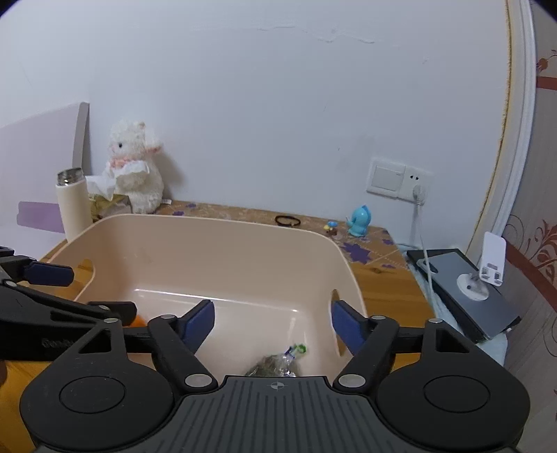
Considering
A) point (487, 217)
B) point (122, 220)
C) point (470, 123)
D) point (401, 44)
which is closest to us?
point (122, 220)

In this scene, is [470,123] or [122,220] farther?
[470,123]

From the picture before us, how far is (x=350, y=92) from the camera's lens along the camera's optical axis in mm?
492

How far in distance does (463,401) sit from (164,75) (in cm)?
70.1

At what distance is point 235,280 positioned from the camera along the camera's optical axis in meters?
0.329

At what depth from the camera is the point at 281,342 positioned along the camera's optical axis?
293mm

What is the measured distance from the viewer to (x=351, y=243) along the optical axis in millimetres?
542

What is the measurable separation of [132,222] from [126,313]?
0.174m

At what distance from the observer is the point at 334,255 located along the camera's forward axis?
0.274 m

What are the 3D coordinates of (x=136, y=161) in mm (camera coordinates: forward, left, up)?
(491, 316, 183)

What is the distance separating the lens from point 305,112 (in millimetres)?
524

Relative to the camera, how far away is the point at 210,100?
517mm

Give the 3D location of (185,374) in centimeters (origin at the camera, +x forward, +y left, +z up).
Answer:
(5.9, 2.4, -3.4)

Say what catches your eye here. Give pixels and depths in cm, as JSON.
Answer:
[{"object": "beige plastic basin", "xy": [216, 230], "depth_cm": 30.0}, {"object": "white thermos", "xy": [71, 204], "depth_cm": 34.4}, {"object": "tablet", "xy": [447, 273], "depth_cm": 53.5}, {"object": "phone stand", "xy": [487, 272], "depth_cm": 41.7}]

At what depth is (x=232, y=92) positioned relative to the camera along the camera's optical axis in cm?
50.7

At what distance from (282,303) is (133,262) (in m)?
0.211

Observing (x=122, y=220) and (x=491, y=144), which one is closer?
(x=122, y=220)

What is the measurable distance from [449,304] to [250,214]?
0.502 meters
